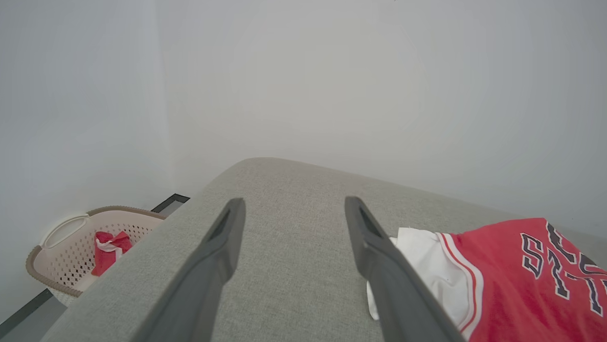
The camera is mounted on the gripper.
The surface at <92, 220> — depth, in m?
0.600 metres.
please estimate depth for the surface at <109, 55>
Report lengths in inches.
20.8 inches.
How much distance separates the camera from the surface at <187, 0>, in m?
0.556 metres.
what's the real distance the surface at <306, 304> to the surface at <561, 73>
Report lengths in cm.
65.4 centimetres.
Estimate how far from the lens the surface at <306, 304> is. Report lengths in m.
0.253 metres.
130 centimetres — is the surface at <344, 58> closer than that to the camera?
Yep.
